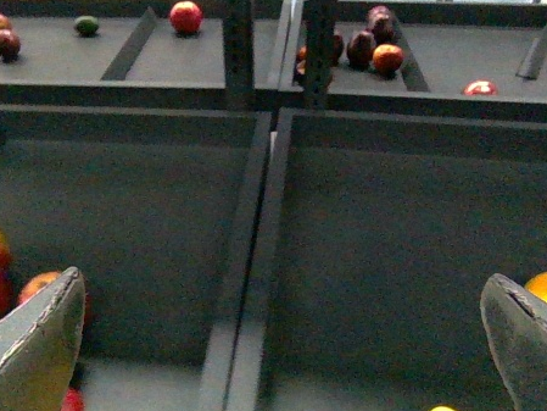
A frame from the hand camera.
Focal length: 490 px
Input: how far away is point (76, 310) from the camera in this shot
Report lengths in cm. Answer in a sentence.
Output: From the lens, point (76, 310) is about 9.4 centimeters away.
Input: what is distance of point (35, 296) to the camera
Report lengths in cm. Answer in a sentence.
Output: The camera is separated from point (35, 296) by 8.6 centimeters.
Input: Give me the range from the camera to point (0, 275). Report lengths in cm. Answer in a sentence.
Output: From where the picture was taken, point (0, 275) is about 59.1 centimeters away.
Input: What is the distance between the camera and point (6, 342), in cm? Answer in a sentence.
Output: In camera coordinates, point (6, 342) has a depth of 7.4 centimeters.
Input: What's the distance from my viewpoint to point (243, 66), in cm? Answer in a sentence.
Output: Point (243, 66) is at a depth of 83.6 centimeters.
Input: Give me the range from the camera to point (495, 337). Report lengths in cm. Answer in a sentence.
Output: In this image, the depth of point (495, 337) is roughly 10.0 centimeters.
Input: Find the depth of point (535, 375). Report lengths in cm. Answer in a sentence.
Output: The estimated depth of point (535, 375) from the camera is 8.8 centimeters.
